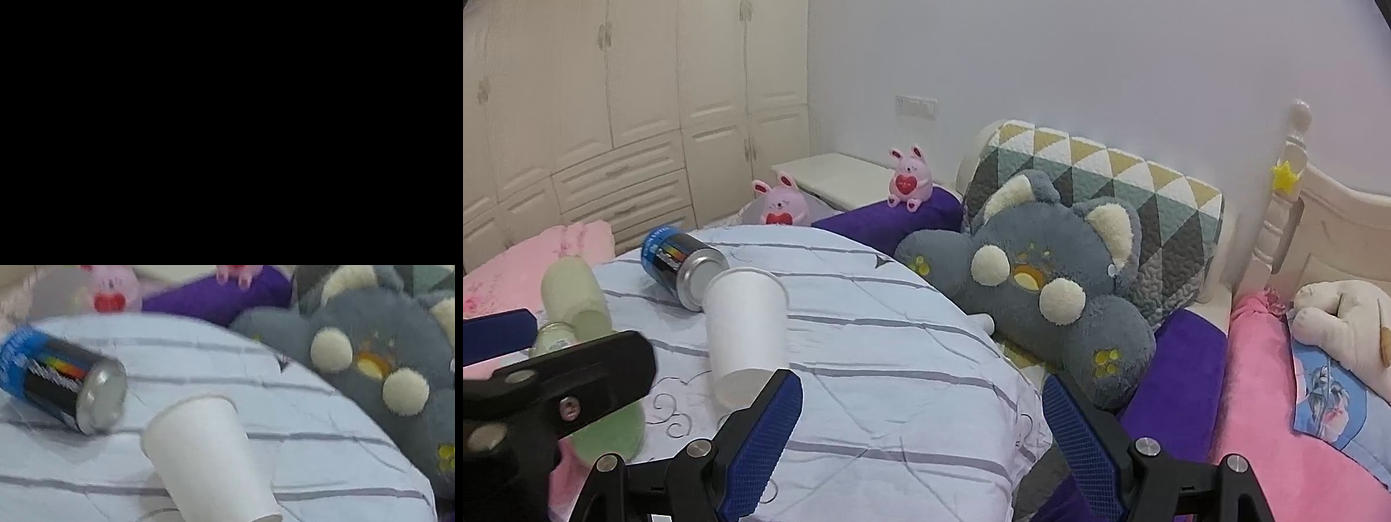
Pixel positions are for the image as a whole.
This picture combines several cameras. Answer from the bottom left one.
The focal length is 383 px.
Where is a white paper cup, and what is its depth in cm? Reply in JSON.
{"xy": [210, 471], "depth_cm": 22.2}
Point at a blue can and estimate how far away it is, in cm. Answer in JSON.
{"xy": [62, 380], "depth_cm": 26.7}
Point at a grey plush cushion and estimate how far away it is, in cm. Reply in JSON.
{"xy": [395, 376], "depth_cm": 70.8}
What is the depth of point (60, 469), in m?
0.27
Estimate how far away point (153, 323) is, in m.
0.43
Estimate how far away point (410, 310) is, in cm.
70.2
